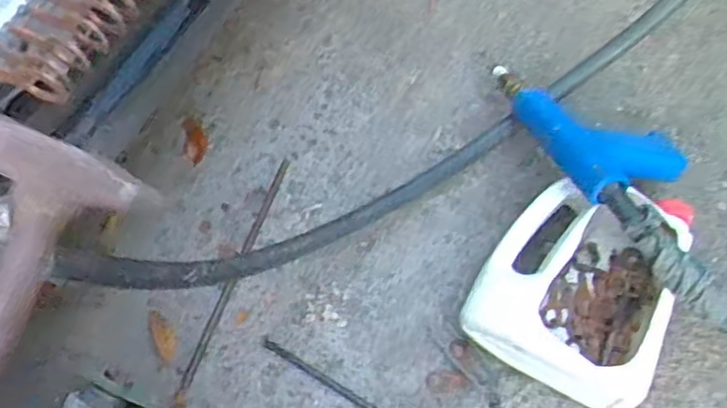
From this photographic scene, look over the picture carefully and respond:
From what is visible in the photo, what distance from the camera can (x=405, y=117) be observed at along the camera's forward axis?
83.9 centimetres

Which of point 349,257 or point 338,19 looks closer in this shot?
point 349,257

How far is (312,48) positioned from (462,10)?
0.221m

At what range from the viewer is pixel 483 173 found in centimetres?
78.4

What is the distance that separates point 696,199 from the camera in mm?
762

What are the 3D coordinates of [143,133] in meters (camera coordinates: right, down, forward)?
(-0.278, -0.089, 0.833)

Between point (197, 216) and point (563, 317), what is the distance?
1.396 feet

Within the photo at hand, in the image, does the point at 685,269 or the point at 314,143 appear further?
the point at 314,143

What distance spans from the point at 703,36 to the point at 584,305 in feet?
1.477

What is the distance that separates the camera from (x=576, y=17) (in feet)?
2.956

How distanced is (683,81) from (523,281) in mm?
417

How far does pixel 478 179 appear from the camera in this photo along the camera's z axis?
78.2 cm

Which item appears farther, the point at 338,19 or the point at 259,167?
the point at 338,19

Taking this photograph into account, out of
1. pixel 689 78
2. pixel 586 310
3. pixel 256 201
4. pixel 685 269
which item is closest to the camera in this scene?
pixel 685 269

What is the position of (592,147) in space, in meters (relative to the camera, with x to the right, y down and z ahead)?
(0.270, -0.067, 0.776)

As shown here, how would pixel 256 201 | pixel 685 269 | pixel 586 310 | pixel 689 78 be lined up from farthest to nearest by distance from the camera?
pixel 689 78
pixel 256 201
pixel 586 310
pixel 685 269

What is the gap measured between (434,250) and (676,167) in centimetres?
28.7

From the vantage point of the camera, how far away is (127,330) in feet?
2.304

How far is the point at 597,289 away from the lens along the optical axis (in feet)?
2.321

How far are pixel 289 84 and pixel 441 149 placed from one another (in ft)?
0.732

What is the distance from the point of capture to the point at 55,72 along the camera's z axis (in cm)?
30.0

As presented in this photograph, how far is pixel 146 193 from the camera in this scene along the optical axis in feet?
2.577

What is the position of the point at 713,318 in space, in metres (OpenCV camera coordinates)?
(0.328, 0.108, 0.618)
